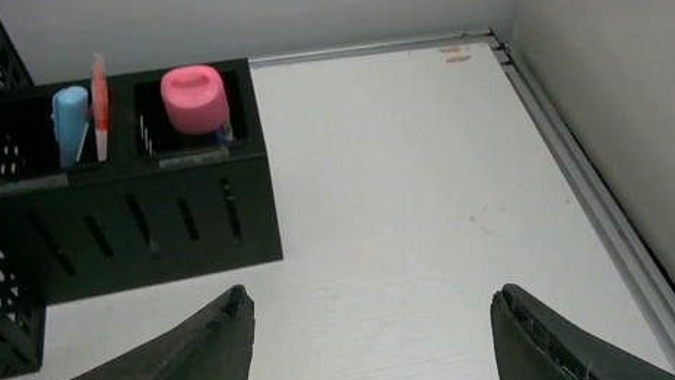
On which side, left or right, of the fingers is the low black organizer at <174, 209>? Left
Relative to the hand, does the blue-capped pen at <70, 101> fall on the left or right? Left
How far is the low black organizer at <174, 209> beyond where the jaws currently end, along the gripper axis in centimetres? Approx. 18.0cm
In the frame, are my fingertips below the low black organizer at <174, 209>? Yes
